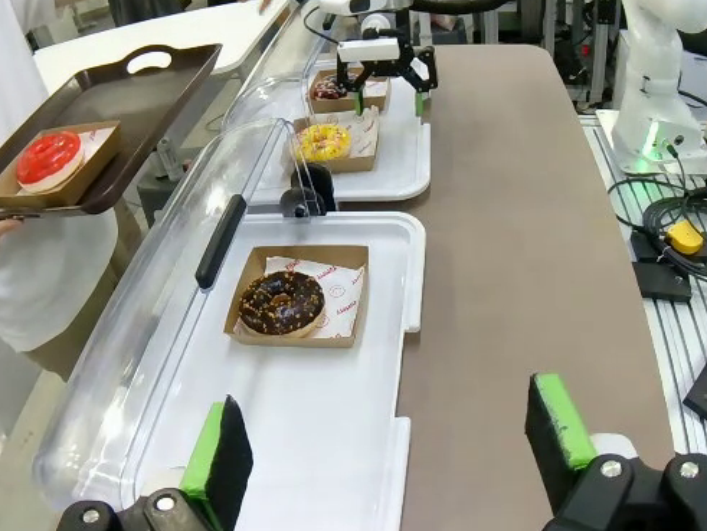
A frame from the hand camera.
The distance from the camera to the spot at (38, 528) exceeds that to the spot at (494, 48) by 22.7 centimetres.
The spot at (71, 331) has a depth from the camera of 80.3 centimetres.
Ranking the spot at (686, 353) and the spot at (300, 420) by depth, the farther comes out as the spot at (686, 353).
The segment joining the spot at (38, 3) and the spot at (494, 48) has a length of 87.1 centimetres.
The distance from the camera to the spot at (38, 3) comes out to 61.0 centimetres.
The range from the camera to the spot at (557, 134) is 76.5 centimetres.
